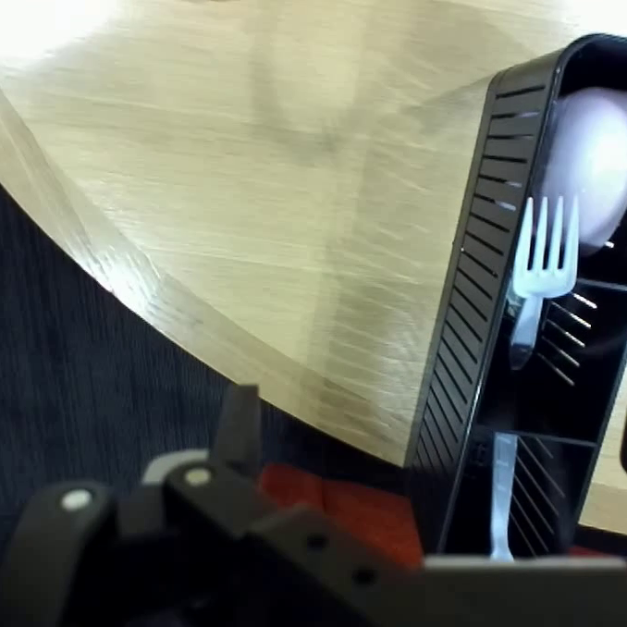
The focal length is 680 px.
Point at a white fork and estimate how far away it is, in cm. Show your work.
Pixel: (543, 274)
Opposite edges: (511, 280), (573, 285)
Size in pixels = sqrt((573 - 511)**2 + (285 - 280)**2) = 62 px
Real size ~ 2.5 cm
Distance = focal length * real size / size in pixels = 680 * 2.5 / 62 = 27.4 cm
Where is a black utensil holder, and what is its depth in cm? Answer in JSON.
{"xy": [547, 400], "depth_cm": 33.5}
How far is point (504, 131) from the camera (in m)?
0.32
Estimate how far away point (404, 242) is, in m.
0.39
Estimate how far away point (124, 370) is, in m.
0.99
